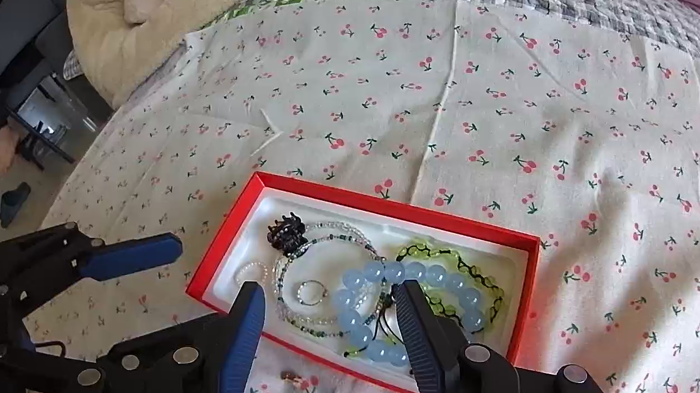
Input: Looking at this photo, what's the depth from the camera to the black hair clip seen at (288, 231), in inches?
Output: 8 inches
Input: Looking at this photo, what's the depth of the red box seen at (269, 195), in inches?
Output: 9 inches
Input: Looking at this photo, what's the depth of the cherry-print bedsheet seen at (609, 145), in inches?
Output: 8 inches
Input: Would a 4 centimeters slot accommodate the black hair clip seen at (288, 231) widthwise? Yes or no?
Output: Yes
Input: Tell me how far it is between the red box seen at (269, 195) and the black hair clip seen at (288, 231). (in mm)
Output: 36 millimeters
